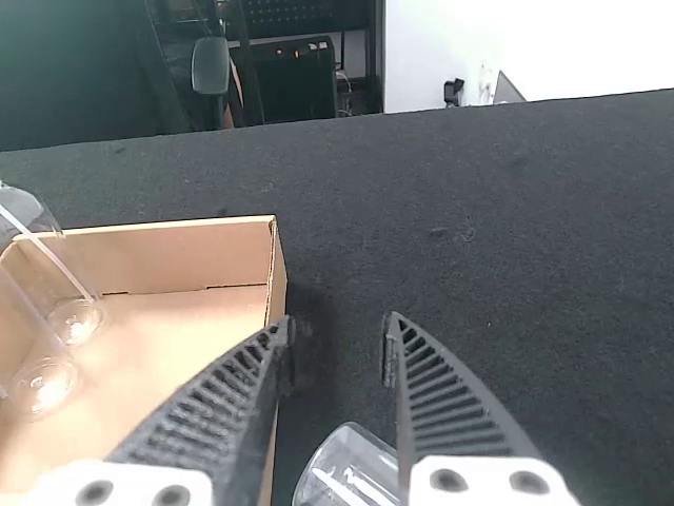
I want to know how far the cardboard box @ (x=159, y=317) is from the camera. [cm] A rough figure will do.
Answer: The z-distance from the camera to the cardboard box @ (x=159, y=317) is 28 cm.
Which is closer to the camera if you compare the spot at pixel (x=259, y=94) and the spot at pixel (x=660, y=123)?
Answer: Between the spot at pixel (x=259, y=94) and the spot at pixel (x=660, y=123), the one that comes first in depth is the spot at pixel (x=660, y=123).
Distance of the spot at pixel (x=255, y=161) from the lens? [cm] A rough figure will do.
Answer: From the viewpoint of this photo, the spot at pixel (x=255, y=161) is 41 cm away.
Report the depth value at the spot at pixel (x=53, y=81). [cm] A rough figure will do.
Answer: The spot at pixel (x=53, y=81) has a depth from the camera of 65 cm.
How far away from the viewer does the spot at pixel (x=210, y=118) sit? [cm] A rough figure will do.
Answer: In this image, the depth of the spot at pixel (x=210, y=118) is roughly 100 cm.
